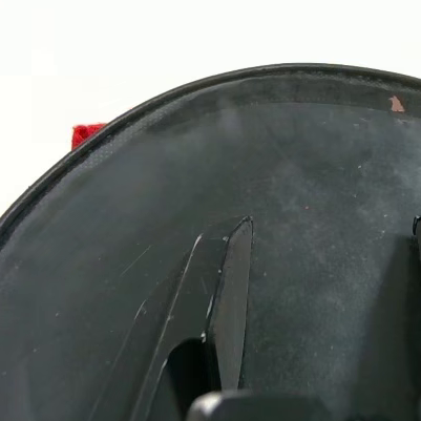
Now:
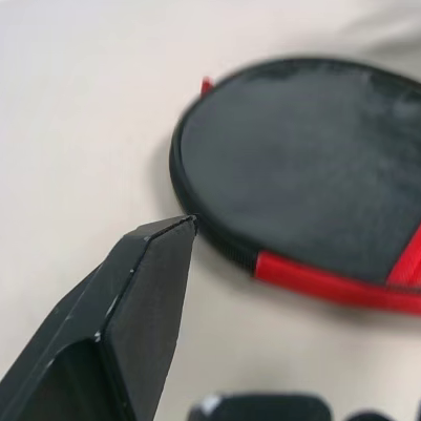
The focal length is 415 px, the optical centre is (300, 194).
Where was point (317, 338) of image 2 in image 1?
out of view
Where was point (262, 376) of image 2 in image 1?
out of view
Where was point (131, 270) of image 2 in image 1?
on the gripper
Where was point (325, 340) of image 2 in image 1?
out of view
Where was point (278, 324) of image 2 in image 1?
out of view
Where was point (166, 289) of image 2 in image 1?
on the gripper
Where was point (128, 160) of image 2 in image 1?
out of view
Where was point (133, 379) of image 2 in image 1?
on the gripper
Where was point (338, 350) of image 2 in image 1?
out of view
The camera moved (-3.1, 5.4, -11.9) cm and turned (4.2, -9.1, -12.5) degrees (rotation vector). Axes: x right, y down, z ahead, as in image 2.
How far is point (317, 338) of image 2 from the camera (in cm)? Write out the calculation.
In image 1: out of view, so can't triangulate
Depth ≈ 17.0 cm
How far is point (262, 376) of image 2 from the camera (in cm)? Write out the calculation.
In image 1: out of view, so can't triangulate
Depth ≈ 15.7 cm
